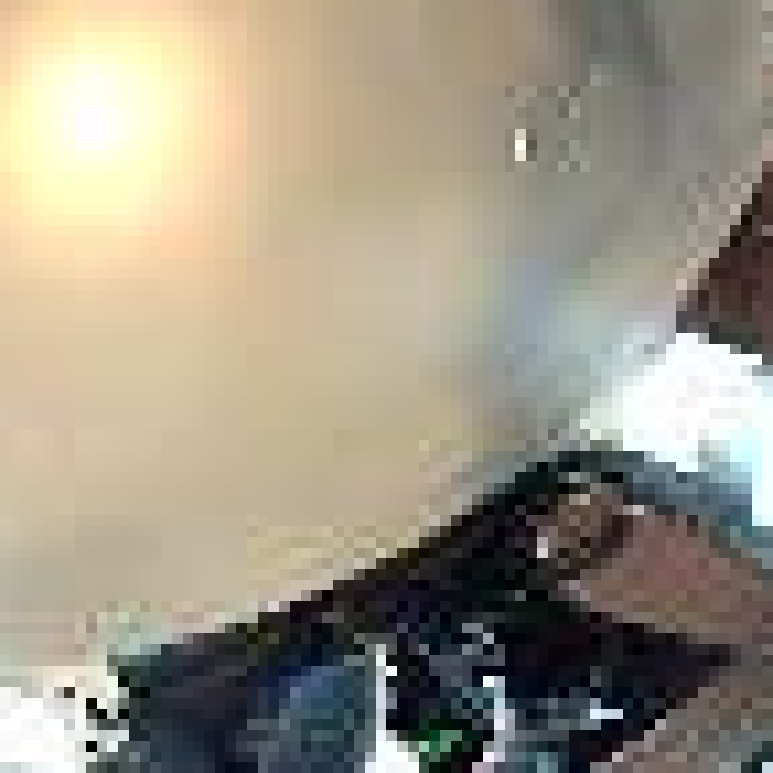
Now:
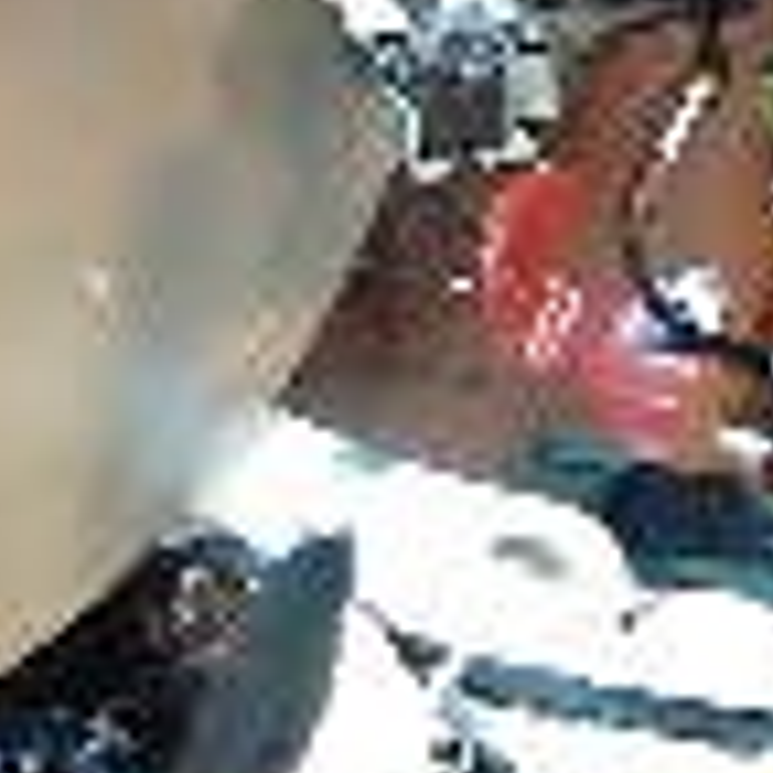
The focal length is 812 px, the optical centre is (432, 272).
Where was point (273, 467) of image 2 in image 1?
[674, 383]
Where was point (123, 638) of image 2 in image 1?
[492, 552]
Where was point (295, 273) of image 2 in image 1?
[711, 170]
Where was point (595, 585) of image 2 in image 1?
out of view
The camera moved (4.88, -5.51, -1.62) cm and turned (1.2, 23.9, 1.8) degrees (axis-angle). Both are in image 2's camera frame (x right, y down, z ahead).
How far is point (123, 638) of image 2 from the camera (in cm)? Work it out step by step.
Match in image 1: (492, 552)
Lens distortion: too large to triangulate
Depth by eye: about 53.7 cm
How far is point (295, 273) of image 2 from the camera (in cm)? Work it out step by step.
Match in image 1: (711, 170)
Lens distortion: too large to triangulate
Depth by eye: about 53.0 cm
